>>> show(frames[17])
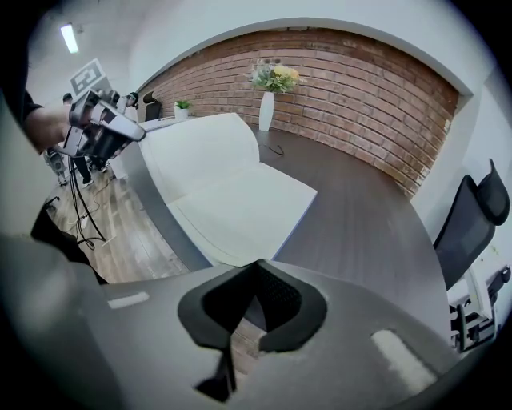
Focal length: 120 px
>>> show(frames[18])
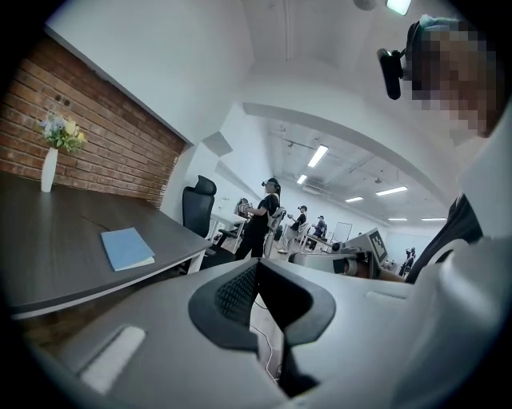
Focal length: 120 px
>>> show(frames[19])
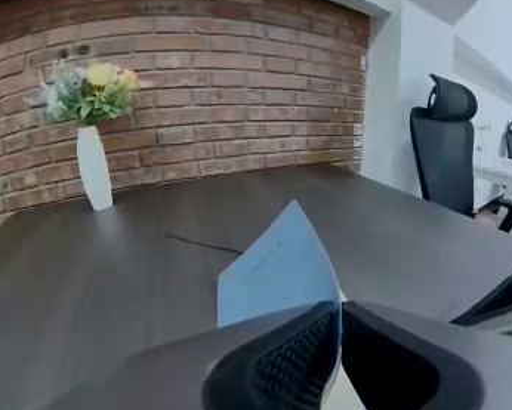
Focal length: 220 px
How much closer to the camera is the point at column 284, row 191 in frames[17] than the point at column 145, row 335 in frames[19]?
36 mm

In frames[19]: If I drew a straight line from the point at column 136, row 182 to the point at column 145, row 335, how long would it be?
605 mm

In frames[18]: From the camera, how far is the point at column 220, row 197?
2236 mm

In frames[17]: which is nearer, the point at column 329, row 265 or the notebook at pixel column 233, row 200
the point at column 329, row 265

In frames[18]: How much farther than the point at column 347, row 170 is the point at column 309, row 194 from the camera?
1610 mm

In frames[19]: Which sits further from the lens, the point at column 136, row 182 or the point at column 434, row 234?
the point at column 136, row 182

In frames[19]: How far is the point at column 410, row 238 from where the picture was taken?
334 mm

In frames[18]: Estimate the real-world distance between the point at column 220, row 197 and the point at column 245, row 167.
827 mm

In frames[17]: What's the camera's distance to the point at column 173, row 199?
159 mm

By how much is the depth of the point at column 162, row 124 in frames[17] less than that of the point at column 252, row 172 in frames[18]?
2295 mm

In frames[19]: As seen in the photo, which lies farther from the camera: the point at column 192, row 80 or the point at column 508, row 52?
the point at column 508, row 52

